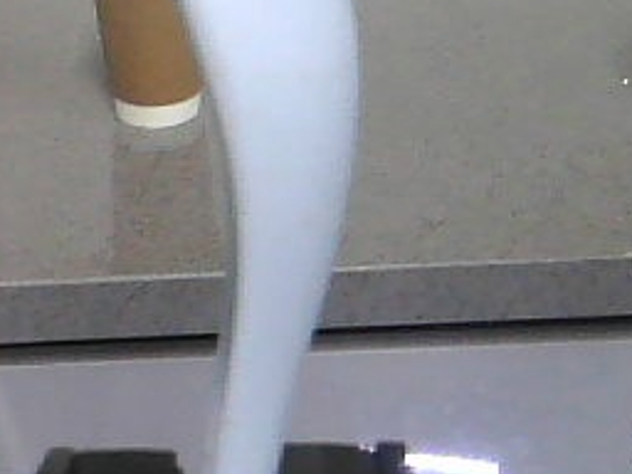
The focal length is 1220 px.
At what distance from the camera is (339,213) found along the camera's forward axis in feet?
0.343

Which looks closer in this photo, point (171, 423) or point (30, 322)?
point (30, 322)

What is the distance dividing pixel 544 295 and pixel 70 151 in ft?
1.009

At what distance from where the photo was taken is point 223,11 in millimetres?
95

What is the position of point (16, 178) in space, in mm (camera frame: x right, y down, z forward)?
(-186, -36, 745)

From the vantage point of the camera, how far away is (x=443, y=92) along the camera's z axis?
2.793ft

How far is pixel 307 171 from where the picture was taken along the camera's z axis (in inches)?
3.93

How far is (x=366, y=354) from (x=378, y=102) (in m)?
0.201

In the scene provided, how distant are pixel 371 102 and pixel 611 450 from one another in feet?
0.892

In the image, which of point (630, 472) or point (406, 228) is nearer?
point (406, 228)

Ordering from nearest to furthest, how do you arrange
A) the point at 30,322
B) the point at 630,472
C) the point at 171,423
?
the point at 30,322 < the point at 171,423 < the point at 630,472

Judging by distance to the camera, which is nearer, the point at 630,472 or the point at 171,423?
the point at 171,423

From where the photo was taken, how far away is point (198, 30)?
0.316ft

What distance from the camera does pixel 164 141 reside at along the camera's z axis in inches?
31.00

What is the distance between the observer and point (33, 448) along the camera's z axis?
2.381ft

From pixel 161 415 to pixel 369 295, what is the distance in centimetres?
14.8

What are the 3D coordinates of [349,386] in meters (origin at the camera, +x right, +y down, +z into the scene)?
(0.020, 0.088, 0.725)

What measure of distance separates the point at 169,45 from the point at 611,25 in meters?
0.366

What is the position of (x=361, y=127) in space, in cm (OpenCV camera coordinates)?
(3.0, -7.2, 80.4)

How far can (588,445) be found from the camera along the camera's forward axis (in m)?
0.769

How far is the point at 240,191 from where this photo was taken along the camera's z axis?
0.327 feet

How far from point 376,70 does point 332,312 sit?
0.258 m

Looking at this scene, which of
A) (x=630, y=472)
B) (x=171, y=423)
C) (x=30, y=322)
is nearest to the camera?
(x=30, y=322)
